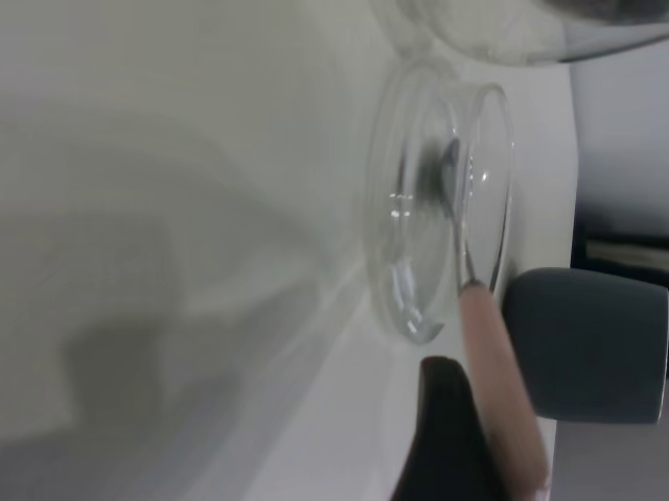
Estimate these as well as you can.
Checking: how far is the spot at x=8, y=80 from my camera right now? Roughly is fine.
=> ~7cm.
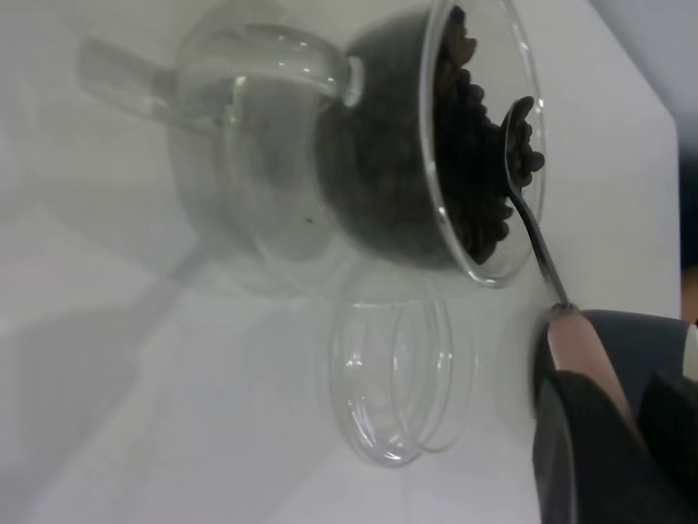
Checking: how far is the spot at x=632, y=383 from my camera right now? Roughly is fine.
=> ~40cm.
